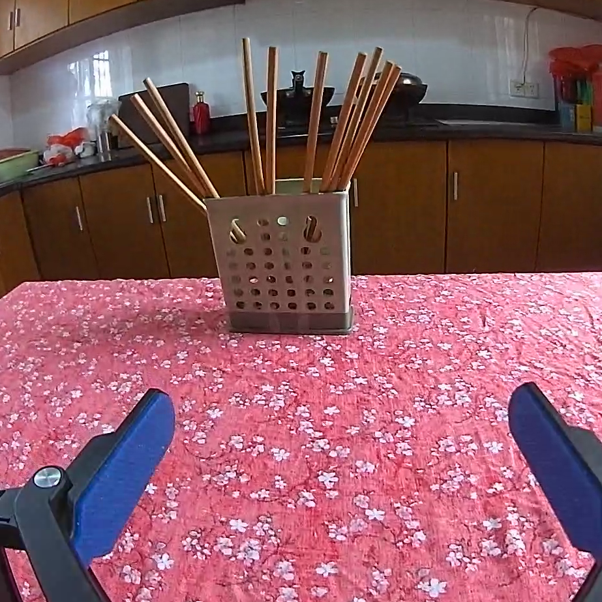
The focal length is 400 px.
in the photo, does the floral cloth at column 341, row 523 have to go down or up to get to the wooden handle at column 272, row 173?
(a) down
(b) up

b

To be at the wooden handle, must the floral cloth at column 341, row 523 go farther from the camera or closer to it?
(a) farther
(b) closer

a

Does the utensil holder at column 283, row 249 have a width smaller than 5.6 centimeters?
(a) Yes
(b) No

b

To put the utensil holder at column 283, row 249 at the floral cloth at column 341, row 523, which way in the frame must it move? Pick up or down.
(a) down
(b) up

a

